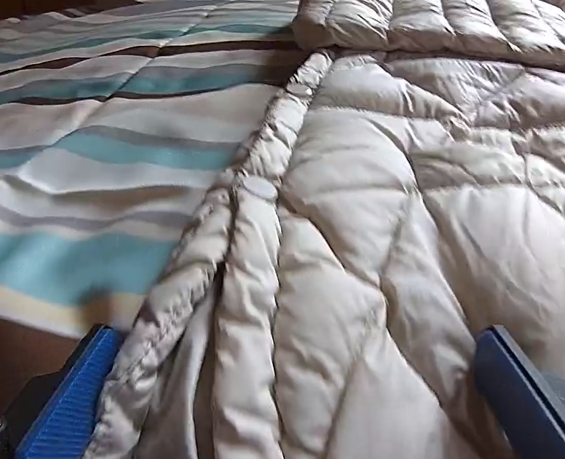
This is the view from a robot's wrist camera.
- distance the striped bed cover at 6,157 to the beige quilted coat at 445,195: 28.3cm
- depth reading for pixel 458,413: 10.3cm
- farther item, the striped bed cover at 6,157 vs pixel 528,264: The striped bed cover at 6,157
